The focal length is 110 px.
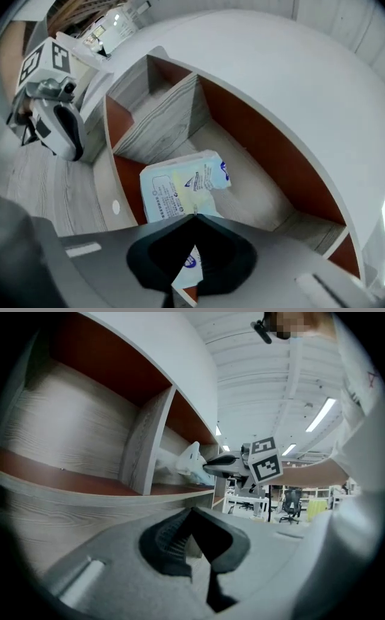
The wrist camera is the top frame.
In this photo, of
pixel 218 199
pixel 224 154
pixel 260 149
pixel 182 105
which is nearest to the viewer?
pixel 260 149

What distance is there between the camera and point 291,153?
0.309 feet

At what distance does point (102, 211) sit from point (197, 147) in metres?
0.47

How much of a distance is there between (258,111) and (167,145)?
0.20 meters

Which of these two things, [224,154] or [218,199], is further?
[224,154]

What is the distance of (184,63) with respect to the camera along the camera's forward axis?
180 millimetres

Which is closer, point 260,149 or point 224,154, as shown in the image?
point 260,149

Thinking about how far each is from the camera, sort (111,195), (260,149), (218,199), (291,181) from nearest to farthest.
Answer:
(291,181), (260,149), (218,199), (111,195)

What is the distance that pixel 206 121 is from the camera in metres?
0.27

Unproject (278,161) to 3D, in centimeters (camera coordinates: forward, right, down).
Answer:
(12.8, 12.4, 0.8)

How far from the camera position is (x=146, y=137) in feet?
0.65

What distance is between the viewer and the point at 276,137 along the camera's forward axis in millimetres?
103

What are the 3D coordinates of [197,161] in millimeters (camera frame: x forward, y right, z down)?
(121, 6, 8)

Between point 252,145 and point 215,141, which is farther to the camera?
point 215,141

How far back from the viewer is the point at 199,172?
12.0 centimetres

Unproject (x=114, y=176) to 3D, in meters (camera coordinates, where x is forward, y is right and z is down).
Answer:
(0.154, -0.129, 0.035)

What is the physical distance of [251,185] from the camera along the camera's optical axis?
19.7 cm

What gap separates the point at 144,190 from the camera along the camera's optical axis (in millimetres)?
122

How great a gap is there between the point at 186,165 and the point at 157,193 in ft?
0.16

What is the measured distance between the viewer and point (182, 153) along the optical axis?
10.69 inches

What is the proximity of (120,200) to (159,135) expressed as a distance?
0.937 feet

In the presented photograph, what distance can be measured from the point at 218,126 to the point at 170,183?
0.634 feet

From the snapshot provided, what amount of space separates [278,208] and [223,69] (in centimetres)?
43.7
